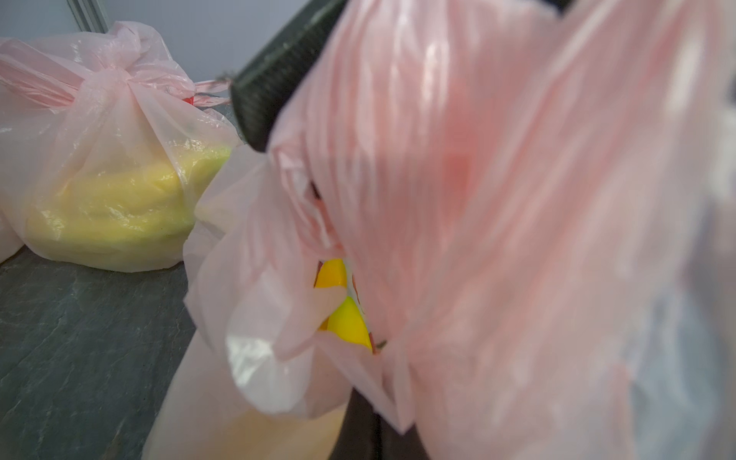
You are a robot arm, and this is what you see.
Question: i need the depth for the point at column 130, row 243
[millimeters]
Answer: Roughly 235 mm.

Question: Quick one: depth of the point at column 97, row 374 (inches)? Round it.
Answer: I'd say 9 in.

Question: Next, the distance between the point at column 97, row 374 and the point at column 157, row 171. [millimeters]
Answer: About 175 mm, straight-line.

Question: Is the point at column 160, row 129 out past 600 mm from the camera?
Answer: no

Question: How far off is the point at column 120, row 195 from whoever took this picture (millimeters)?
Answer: Somewhere near 231 mm.

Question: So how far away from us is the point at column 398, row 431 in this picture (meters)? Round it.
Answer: It's 0.06 m away.

